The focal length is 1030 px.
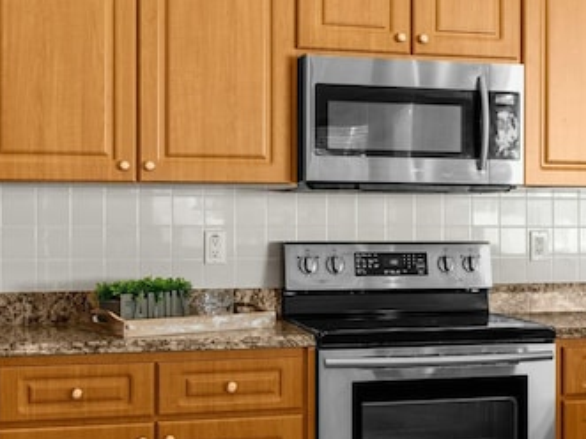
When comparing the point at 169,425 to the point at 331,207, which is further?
the point at 331,207

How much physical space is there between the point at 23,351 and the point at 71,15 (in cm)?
100

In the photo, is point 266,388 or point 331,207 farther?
point 331,207

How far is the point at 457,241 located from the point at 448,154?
477 millimetres

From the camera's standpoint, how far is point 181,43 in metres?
3.13

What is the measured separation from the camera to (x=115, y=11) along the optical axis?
122 inches

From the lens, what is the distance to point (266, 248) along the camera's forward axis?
3504 millimetres

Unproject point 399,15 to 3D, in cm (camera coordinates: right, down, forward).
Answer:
(34, -64, 325)

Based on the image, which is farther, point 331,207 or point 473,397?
point 331,207

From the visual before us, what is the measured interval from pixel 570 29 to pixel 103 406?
75.0 inches

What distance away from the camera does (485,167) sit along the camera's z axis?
3.23m

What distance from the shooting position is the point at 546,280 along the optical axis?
12.1 ft

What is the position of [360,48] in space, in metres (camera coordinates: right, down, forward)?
(0.21, -0.53, 3.22)

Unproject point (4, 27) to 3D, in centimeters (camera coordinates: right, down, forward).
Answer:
(-82, -54, 303)

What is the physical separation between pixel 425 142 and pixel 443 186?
0.16 meters

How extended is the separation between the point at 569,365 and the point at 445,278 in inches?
24.7

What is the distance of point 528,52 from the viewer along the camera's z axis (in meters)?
3.32

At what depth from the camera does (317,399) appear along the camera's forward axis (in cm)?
285

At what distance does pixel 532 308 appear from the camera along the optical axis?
364 centimetres

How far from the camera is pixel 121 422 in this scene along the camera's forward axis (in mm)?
2757

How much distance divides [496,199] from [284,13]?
1055 millimetres
